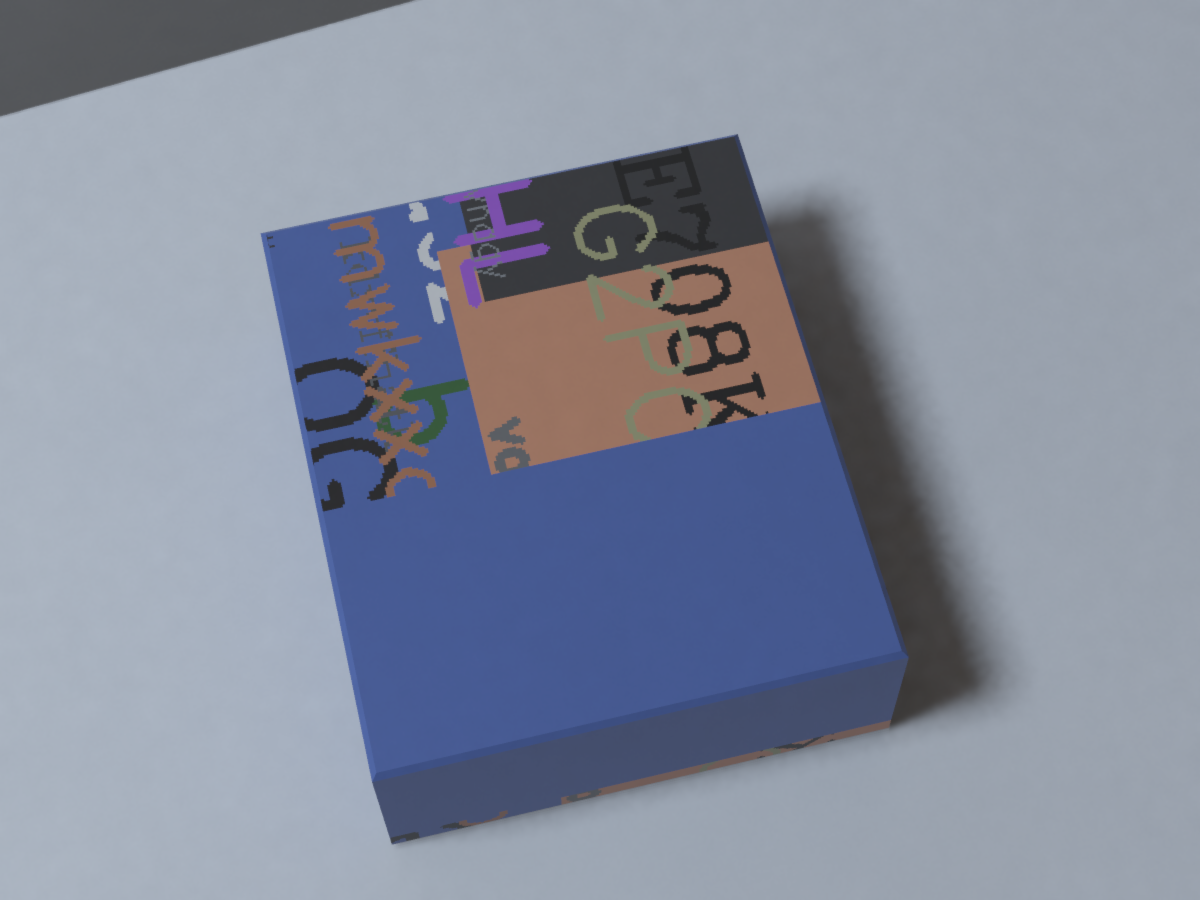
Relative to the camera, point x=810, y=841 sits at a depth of 31.1 cm.
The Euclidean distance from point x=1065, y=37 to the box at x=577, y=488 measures 12.8 cm.
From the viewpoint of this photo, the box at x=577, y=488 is 30.5 cm away.
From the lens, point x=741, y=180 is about 32.7 cm away.
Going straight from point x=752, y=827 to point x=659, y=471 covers 5.1 cm.
